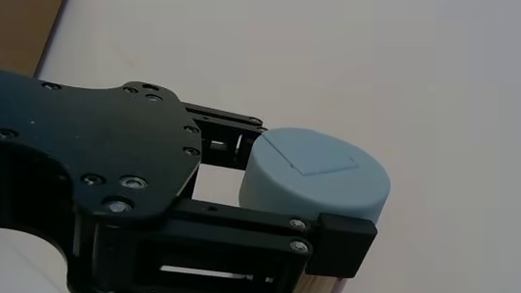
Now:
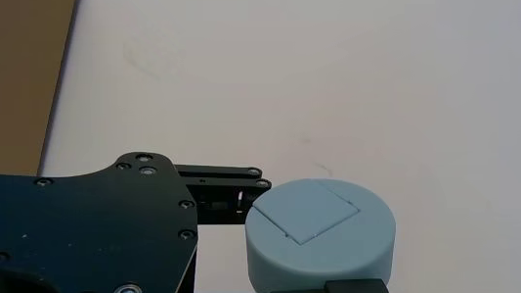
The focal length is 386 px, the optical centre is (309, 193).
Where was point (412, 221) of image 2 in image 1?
[383, 233]
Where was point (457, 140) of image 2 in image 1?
[433, 159]
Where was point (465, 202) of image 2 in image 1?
[436, 218]
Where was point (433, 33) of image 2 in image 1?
[419, 57]
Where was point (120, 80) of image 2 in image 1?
[106, 68]
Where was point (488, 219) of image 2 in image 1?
[456, 237]
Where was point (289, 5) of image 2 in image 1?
[285, 14]
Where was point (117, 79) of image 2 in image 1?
[103, 66]
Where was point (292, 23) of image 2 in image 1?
[286, 31]
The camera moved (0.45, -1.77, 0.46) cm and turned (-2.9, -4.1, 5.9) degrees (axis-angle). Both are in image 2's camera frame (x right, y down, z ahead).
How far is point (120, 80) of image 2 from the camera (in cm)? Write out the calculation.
Same point in image 1: (106, 68)
Lens distortion: small
Without the rotation = (106, 68) rotated by (2.9, 4.1, -5.9) degrees = (125, 71)
Disparity in y = 71 - 80 = -9 px, too small to triangulate
Depth by eye ≈ 65.0 cm
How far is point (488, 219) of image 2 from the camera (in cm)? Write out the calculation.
Same point in image 1: (456, 237)
Lens distortion: small
Without the rotation = (456, 237) rotated by (2.9, 4.1, -5.9) degrees = (491, 201)
Disparity in y = 201 - 219 = -18 px
Pixels from centre = 201 - 193 = 8 px
Depth = (focal length · move down - pixels from centre · move ahead) / disparity = (386 · (-1.77) - 8 · 0.46) / (-18) = (-683.22 - 3.68) / (-18) = -686.9 / (-18) = 38.2 cm
